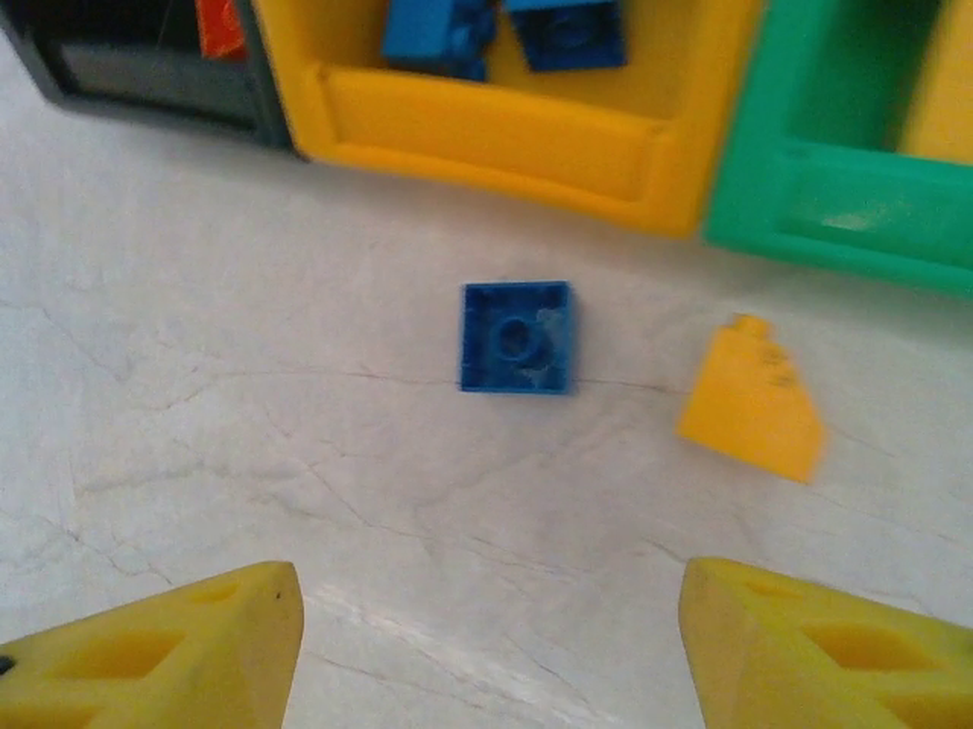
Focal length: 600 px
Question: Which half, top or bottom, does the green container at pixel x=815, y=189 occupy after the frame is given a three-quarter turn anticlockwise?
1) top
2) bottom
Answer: 2) bottom

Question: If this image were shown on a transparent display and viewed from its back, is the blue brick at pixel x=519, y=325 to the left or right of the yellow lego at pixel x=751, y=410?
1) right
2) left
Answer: 1) right

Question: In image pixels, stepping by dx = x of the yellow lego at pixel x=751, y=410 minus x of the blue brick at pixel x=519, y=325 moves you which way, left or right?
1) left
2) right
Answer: 2) right

